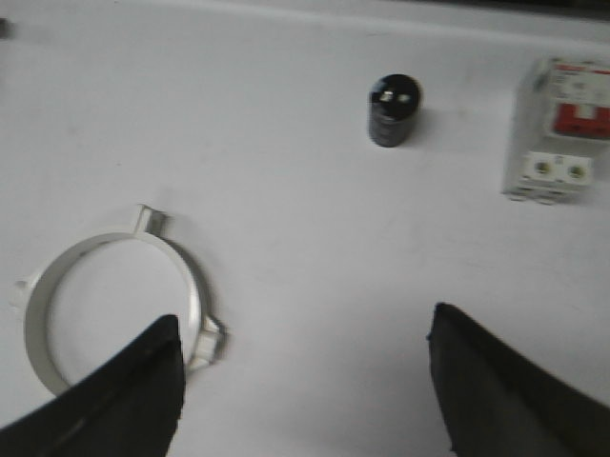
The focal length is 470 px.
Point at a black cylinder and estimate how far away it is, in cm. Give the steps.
Pixel: (395, 99)
Opposite edges: (370, 110), (416, 110)
Apparent size = 416 − 370 = 46 px
True size ≈ 2.7 cm
Depth = focal length × true size ÷ apparent size = 470 × 2.7 ÷ 46 = 27.6 cm
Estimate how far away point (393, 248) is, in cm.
30.5
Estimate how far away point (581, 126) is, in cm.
23.7
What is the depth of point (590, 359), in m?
0.280
